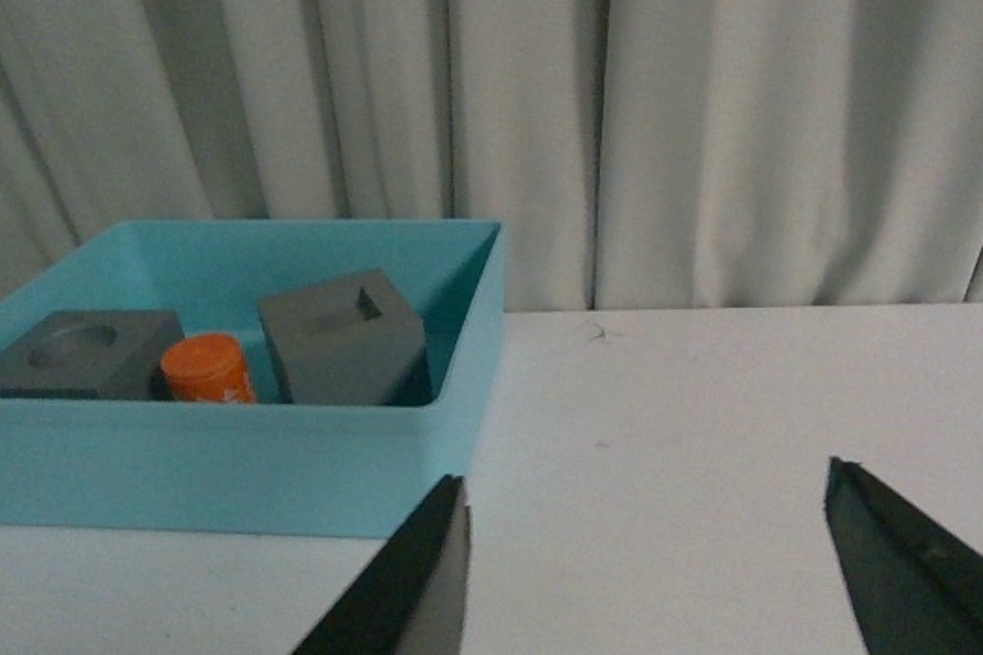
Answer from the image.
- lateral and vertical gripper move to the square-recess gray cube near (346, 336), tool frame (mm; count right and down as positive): (-140, 180)
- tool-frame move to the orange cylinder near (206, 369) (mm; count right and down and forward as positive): (-220, 186, 301)
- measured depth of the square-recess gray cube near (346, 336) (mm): 476
